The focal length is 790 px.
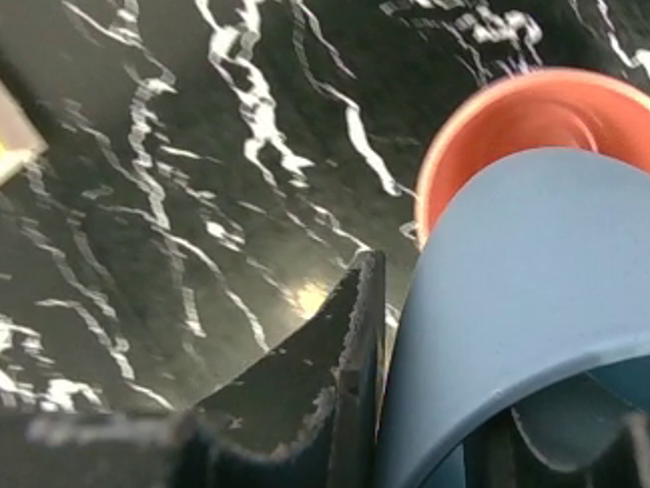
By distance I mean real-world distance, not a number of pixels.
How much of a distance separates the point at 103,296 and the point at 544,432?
1.333 ft

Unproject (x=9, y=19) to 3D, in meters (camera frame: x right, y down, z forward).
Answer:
(-0.165, -0.119, 0.428)

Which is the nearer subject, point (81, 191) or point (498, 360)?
point (498, 360)

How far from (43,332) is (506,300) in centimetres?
41.2

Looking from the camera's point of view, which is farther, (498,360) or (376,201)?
(376,201)

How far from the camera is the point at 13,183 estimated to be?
0.449 meters

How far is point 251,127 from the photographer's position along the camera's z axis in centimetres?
41.1

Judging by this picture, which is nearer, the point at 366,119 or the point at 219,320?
the point at 366,119

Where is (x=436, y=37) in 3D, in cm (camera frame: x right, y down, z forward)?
(5.5, -10.2, 37.9)

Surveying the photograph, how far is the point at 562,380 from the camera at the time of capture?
86mm

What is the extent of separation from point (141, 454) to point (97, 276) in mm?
431

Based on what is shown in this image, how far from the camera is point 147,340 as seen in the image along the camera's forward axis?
45.3 centimetres

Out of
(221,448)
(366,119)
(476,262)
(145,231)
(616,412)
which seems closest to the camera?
(221,448)

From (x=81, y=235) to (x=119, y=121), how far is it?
0.067 meters

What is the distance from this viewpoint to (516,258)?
0.107m

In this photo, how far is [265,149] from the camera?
0.412m

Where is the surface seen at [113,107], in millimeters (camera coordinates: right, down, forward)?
(-110, -72, 426)

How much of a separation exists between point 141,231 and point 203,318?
5.7 centimetres

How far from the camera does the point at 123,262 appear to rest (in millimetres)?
445

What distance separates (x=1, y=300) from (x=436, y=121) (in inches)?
10.39

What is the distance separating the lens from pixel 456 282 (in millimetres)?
114

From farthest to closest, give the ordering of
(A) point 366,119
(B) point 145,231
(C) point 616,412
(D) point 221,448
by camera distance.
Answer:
(B) point 145,231 → (A) point 366,119 → (C) point 616,412 → (D) point 221,448

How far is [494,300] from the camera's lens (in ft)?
0.326
